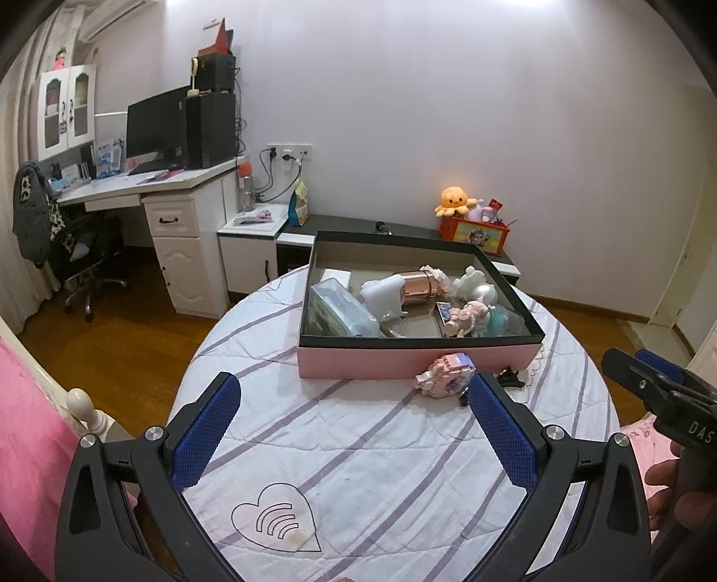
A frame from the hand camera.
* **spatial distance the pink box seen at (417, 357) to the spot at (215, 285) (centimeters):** 122.9
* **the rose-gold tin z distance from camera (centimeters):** 35.2
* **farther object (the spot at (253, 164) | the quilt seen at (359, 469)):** spot at (253, 164)
